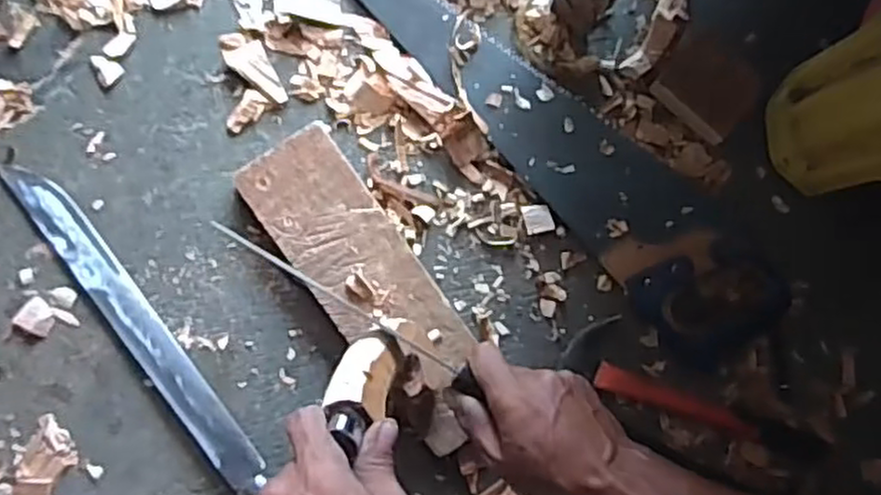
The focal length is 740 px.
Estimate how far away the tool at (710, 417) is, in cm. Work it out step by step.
Edges: (595, 374), (825, 451)
Real span parallel to the image plane ≈ 21.3 cm
Span in the image = sqrt((825 - 595)^2 + (451 - 374)^2) = 243 px
Distance from the camera = focal length * real span / span in the image = 740 * 21.3 / 243 = 64.9 cm
